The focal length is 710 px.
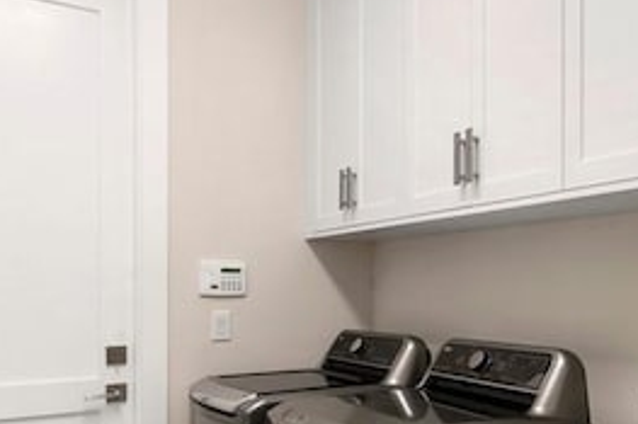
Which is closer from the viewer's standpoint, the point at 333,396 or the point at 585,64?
the point at 585,64

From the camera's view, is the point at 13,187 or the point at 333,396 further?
the point at 13,187

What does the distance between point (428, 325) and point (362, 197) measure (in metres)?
0.55

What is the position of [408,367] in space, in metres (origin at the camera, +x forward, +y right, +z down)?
(2.30, 0.30, 0.51)

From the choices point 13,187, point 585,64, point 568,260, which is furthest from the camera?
point 13,187

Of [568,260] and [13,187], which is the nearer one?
[568,260]

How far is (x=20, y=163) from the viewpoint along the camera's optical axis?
2.60 metres

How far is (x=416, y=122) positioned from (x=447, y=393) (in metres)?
0.80

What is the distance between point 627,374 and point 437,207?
692 millimetres

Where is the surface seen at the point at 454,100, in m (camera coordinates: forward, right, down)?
(1.91, 0.37, -0.30)

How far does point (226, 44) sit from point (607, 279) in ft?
5.56

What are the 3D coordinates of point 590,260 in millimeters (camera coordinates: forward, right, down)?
(1858, 756, 132)

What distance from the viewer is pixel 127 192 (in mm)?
2704

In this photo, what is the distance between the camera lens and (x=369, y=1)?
240 cm

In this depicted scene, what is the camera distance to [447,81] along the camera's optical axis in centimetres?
195

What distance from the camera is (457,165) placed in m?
1.86

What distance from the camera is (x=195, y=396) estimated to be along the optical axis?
2.45 metres

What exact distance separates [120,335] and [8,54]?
967mm

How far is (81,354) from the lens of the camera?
2.60 m

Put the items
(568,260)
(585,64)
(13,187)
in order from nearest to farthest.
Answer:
(585,64), (568,260), (13,187)

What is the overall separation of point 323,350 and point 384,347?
45cm

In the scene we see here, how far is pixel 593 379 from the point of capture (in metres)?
1.81

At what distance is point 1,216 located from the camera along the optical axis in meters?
2.56
